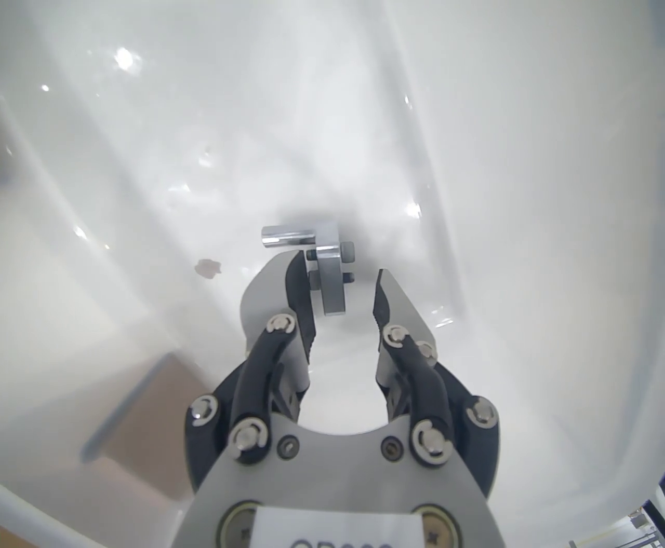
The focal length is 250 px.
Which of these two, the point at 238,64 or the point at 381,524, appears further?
the point at 238,64

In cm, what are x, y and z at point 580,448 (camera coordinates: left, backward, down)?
(-22.5, -19.8, 15.4)

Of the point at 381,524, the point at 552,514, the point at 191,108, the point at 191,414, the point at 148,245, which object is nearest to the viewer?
the point at 381,524

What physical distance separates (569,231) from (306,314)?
0.444 feet

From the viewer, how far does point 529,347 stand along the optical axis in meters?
0.148

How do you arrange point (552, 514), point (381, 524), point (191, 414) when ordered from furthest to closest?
1. point (552, 514)
2. point (191, 414)
3. point (381, 524)

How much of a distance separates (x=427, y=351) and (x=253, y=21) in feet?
0.445

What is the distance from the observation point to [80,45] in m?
0.083

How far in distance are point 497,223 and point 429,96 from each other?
0.214 feet

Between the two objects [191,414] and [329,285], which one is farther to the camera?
[329,285]

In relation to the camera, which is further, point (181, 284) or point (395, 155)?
point (181, 284)

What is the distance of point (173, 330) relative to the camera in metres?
0.139

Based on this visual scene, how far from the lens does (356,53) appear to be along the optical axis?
0.292ft

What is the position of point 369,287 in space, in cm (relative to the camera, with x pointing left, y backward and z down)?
(-2.1, -13.1, 0.6)

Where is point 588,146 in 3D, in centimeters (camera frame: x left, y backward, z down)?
(-11.6, -10.1, -5.8)

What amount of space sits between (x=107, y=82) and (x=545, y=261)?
0.706 ft

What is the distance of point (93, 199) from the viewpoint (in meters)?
0.108

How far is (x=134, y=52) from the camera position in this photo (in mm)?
86

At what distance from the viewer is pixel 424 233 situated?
11.9 cm

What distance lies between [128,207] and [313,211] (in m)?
0.086

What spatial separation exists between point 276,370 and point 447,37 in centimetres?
13.5

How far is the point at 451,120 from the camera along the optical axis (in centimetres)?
9.9

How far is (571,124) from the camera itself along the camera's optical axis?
0.319 feet
